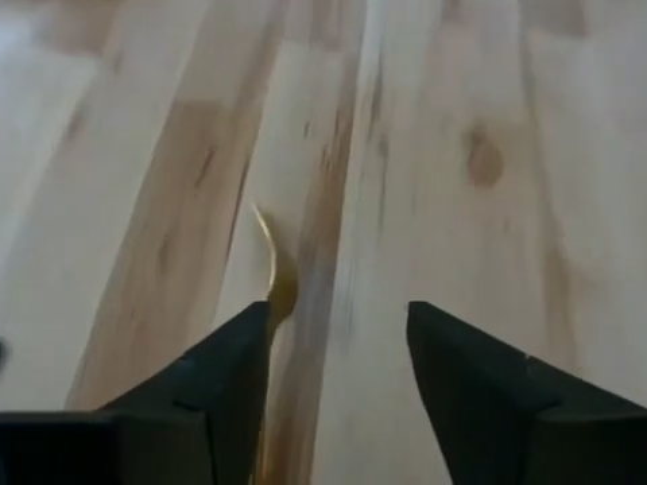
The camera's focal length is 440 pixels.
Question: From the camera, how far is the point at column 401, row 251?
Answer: About 188 millimeters

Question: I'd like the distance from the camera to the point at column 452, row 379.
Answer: About 83 millimeters

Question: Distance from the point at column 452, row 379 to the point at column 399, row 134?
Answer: About 155 millimeters

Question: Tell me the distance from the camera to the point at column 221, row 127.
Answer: About 206 millimeters

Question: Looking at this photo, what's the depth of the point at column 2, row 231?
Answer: About 172 millimeters

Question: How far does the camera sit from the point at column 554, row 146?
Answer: About 223 millimeters

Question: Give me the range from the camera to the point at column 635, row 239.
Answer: About 204 millimeters

